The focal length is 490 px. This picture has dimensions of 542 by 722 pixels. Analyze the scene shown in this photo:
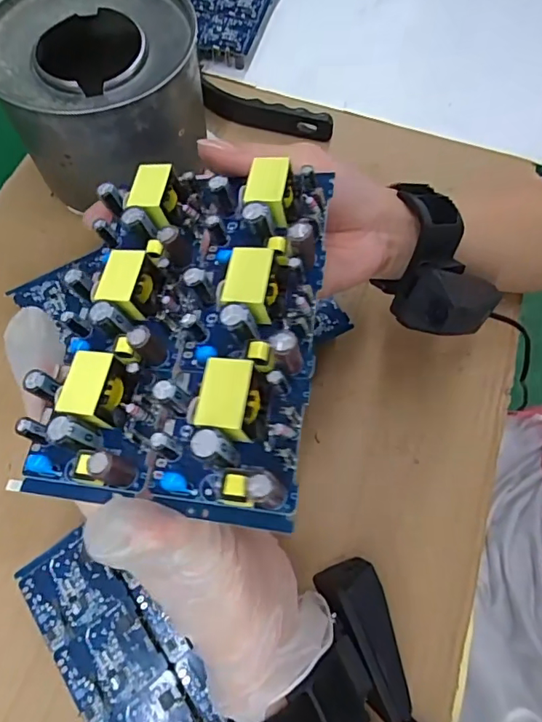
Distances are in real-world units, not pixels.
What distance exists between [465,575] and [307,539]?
0.092 metres

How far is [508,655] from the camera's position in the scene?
42.2 cm

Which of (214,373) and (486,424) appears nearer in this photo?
(214,373)

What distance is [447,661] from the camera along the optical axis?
11.35 inches

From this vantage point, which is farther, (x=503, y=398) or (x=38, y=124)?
(x=503, y=398)

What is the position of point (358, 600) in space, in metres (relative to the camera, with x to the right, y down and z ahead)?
(0.043, 0.117, 0.254)

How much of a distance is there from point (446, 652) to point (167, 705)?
0.502ft

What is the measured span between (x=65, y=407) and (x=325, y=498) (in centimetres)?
20.0

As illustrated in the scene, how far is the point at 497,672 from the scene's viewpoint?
42.0 centimetres

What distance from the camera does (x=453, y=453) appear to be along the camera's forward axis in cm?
32.5

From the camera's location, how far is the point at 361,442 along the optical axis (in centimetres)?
32.4

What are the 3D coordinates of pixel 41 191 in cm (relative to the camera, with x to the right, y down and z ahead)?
(-18.3, -13.7, 37.4)

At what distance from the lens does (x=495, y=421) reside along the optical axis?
333mm

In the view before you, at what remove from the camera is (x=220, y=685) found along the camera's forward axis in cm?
20.3

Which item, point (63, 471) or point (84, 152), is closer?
point (63, 471)

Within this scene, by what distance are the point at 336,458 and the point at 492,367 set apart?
126 mm

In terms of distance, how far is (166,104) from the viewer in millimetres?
297

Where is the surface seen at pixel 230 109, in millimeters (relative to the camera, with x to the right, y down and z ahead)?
(-35, -218, 403)

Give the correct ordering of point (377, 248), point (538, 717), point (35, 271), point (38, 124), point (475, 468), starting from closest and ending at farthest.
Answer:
point (377, 248), point (38, 124), point (475, 468), point (35, 271), point (538, 717)

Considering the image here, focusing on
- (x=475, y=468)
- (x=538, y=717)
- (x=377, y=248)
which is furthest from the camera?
(x=538, y=717)

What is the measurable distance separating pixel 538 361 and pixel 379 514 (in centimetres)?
97.6

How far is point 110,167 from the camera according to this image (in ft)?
1.037

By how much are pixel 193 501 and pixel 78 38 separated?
0.383 meters
